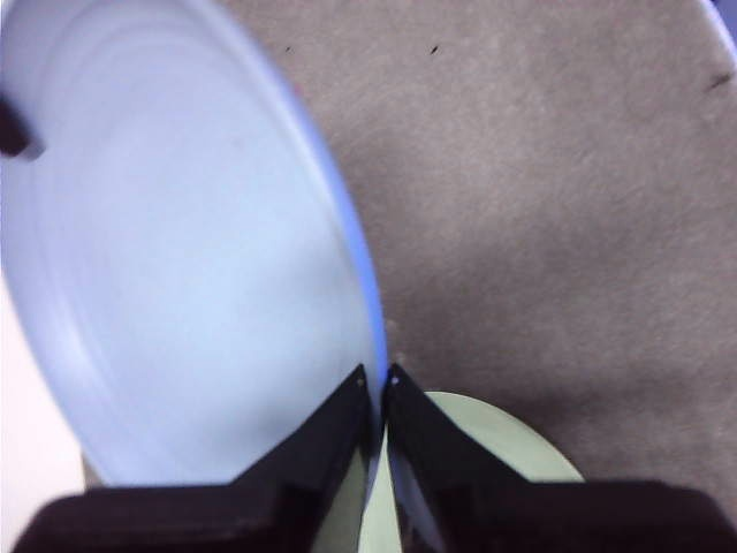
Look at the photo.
Farther one, the blue plate seen at [173, 254] or the spot at [707, 474]? -> spot at [707, 474]
From this vantage point, how far off is the green plate seen at [494, 432] in mm? Number only. -> 282
How much distance lies between the green plate seen at [494, 432] and the spot at [466, 171], point to point in mm? Number only. -> 151
I want to know how far the spot at [466, 171] is from the camera. Use mm. Number only. -> 312
Which of the spot at [222, 250] and the spot at [248, 62] is at the greater distance from the camera? -> spot at [222, 250]
How far is the spot at [387, 197] from where the picture was taken in mm? Number only. -> 353
Which of the spot at [137, 145] and the spot at [714, 116] is at the front, depth-wise? -> spot at [137, 145]
